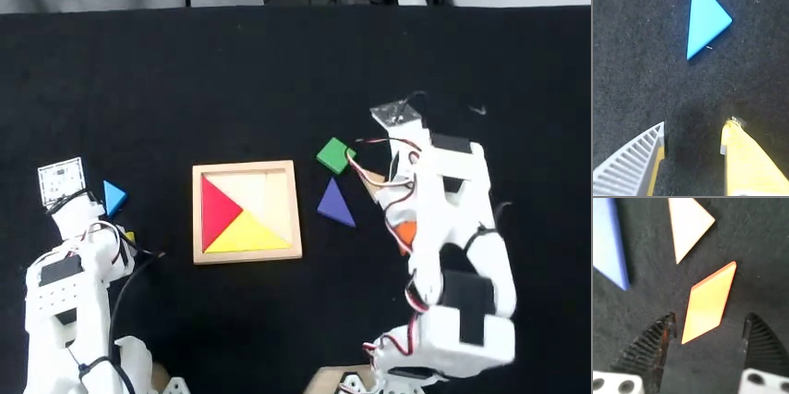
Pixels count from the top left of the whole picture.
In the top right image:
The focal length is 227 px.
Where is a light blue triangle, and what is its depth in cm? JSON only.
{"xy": [706, 19], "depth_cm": 13.7}
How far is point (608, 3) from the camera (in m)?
0.14
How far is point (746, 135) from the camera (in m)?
0.12
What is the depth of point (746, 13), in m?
0.14
